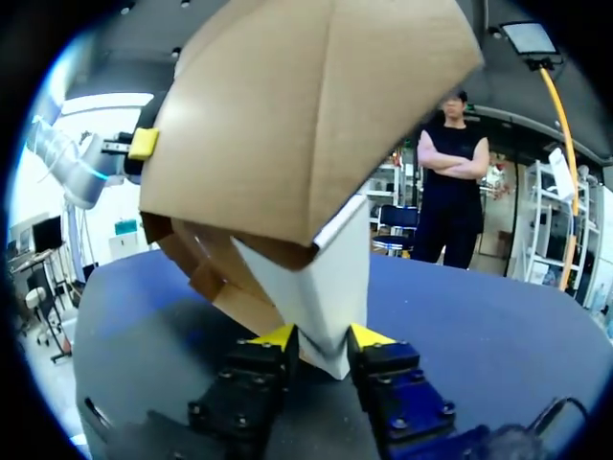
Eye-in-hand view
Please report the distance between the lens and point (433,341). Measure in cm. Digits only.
18.6
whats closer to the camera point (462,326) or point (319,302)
point (319,302)
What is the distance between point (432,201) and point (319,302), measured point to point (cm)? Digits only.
113.8
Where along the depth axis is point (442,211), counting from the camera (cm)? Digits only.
95.2
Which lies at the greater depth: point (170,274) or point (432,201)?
point (432,201)
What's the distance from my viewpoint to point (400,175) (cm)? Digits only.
234.9
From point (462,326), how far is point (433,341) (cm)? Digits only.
6.4
